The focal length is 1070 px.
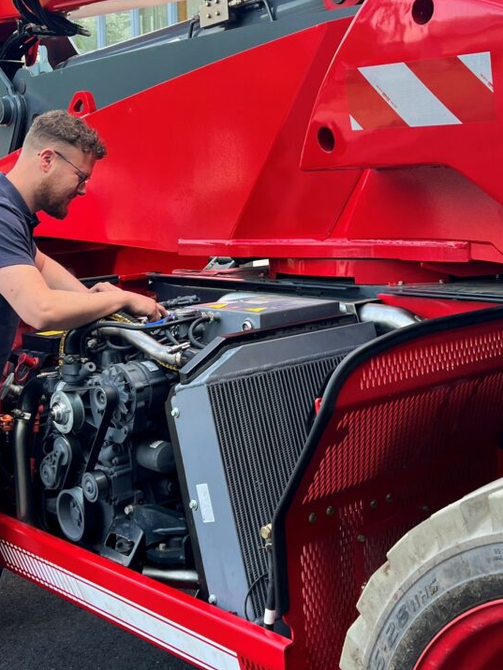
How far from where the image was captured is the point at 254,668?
2.39 meters

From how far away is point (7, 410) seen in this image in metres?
3.47

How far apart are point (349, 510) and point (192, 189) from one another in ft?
4.45

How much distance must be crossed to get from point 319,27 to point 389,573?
153 cm

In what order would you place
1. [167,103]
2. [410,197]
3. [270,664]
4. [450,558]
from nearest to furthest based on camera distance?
[450,558], [270,664], [410,197], [167,103]

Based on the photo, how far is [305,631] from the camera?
235cm

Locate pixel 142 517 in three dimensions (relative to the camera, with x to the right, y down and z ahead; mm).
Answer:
(-286, 476, 2912)

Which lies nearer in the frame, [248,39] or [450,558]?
[450,558]

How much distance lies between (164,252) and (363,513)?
1600 millimetres

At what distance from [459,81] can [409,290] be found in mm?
606

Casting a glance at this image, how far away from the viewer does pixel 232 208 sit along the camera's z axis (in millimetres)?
3258

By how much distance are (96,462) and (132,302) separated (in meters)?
0.45

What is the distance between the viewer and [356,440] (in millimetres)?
2251

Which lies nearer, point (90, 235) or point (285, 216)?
point (285, 216)

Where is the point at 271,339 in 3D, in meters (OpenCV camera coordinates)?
(0.05, 0.01, 2.64)

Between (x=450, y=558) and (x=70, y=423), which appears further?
(x=70, y=423)

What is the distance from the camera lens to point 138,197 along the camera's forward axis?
3606mm

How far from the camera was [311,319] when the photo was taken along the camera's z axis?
278 cm

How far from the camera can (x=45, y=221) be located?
411cm

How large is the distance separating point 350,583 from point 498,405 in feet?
1.72

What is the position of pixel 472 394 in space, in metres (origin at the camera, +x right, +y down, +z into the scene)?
(0.49, 0.13, 2.39)

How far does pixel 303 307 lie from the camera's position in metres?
2.78

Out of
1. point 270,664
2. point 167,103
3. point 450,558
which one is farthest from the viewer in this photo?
point 167,103
